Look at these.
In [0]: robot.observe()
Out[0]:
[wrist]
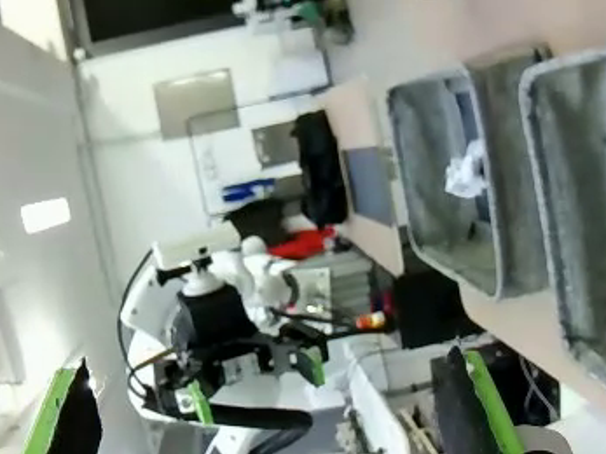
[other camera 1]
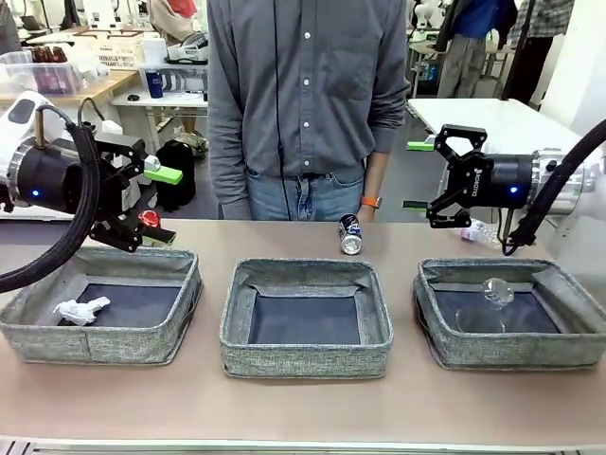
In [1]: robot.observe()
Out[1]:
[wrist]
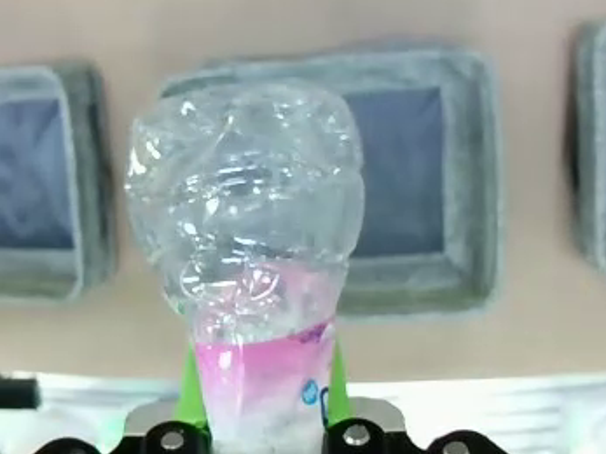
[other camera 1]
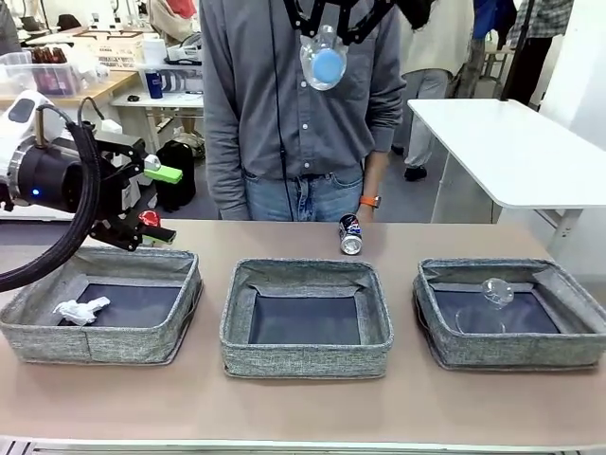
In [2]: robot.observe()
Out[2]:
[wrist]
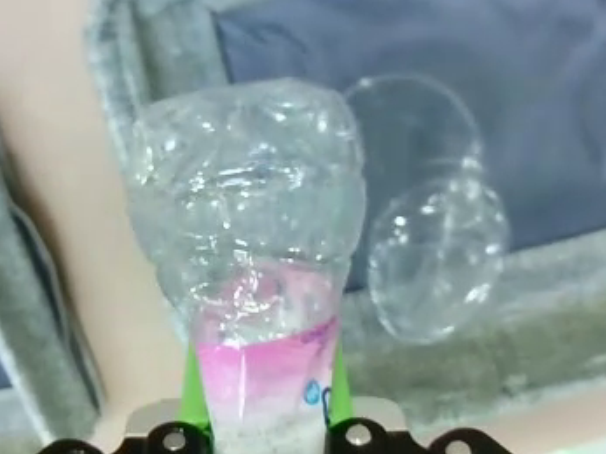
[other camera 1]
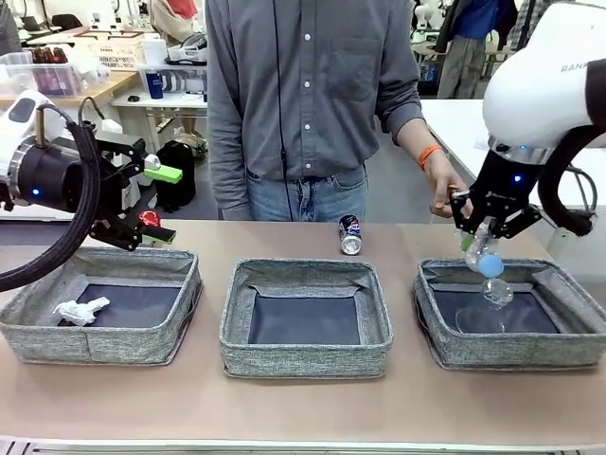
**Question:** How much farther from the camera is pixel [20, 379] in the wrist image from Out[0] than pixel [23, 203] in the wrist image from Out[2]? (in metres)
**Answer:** 2.79 m

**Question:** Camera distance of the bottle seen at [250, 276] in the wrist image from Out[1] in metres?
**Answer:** 0.12 m

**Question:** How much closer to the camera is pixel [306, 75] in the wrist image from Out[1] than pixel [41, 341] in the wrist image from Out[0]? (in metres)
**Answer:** 3.00 m

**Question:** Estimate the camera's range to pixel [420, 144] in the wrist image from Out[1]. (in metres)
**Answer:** 0.58 m

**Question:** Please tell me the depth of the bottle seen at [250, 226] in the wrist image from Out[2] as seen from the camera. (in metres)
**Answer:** 0.12 m

